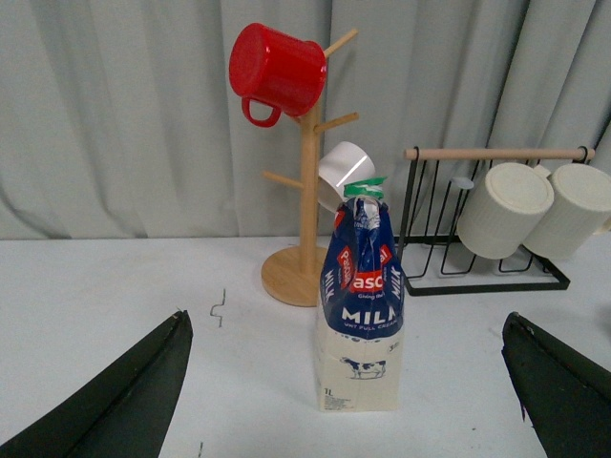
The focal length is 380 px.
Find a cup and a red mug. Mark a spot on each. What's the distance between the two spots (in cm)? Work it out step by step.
Cup: pixel (512, 199), depth ~ 40.9 cm
Red mug: pixel (277, 69), depth ~ 33.3 cm
Gap across the image ~ 27.0 cm
Depth gap = 40.9 - 33.3 = 7.6 cm
Distance = sqrt(gap across the image**2 + depth gap**2) = sqrt(27.0**2 + 7.6**2) = 28.0 cm
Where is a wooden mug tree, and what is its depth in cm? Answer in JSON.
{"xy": [291, 271], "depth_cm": 51.9}
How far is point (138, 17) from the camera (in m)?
0.413
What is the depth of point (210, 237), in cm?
61.0
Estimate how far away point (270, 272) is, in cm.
51.8
